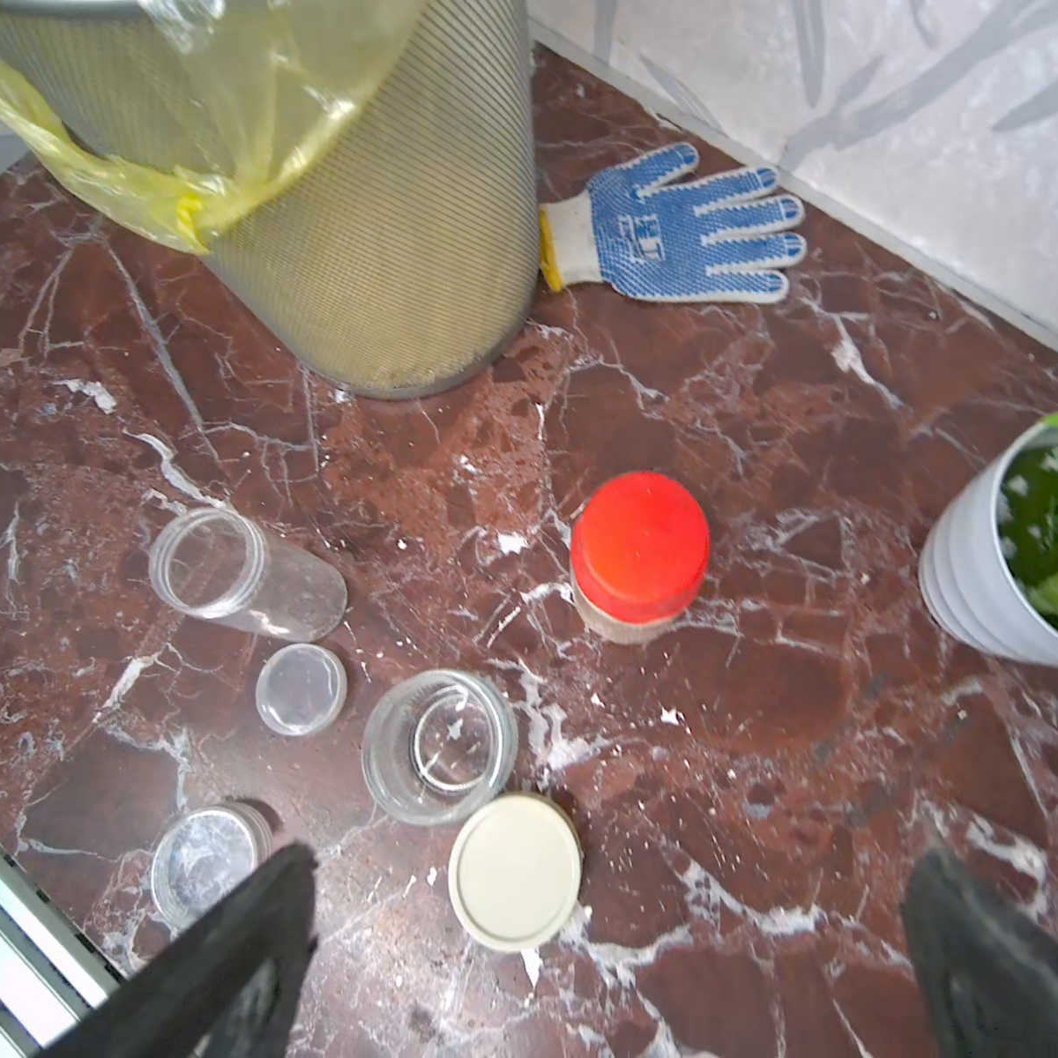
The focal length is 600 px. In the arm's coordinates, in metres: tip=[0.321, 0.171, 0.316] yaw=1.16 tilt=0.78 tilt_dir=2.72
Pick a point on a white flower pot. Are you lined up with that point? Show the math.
White flower pot: pixel (971, 567)
Where the gripper would land if lowered vertically: (605, 774)
Error right in the image ≈ 0.205 m
Error up in the image ≈ 0.108 m
Image right, in the arm's axes = (cos(yaw), sin(yaw)) = (cos(1.16), sin(1.16)) = (0.399, 0.917)
Image up, in the arm's axes = (-sin(yaw), cos(yaw)) = (-0.917, 0.399)
Move = error right * image right + error up * image up = 0.205 * (0.399, 0.917) + 0.108 * (-0.917, 0.399) = (-0.017, 0.231) m
Target = tip + move = (0.321, 0.171) + (-0.017, 0.231) = (0.304, 0.402) m
Distance to move = sqrt((-0.017)^2 + 0.231^2) = 0.232 m
Lined up (within 0.02 m)? 0.232 >= 0.02, so no
